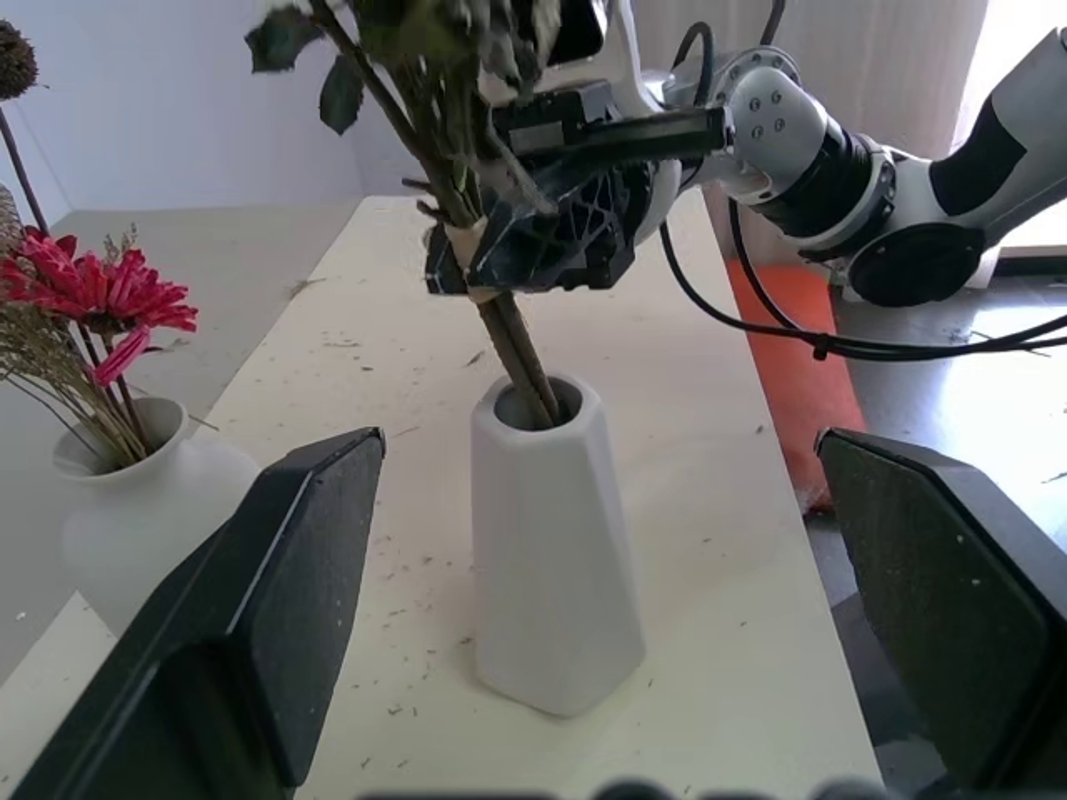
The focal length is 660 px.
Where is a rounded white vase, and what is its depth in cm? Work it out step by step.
Pixel: (132, 525)
Edges: (65, 563), (194, 424)
Apparent size = sqrt((194 - 65)**2 + (563 - 424)**2) = 190 px
True size ~ 6.5 cm
Depth = focal length * true size / apparent size = 660 * 6.5 / 190 = 22.6 cm
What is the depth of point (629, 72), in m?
0.209
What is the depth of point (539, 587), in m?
0.232
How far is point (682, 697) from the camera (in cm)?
27.7
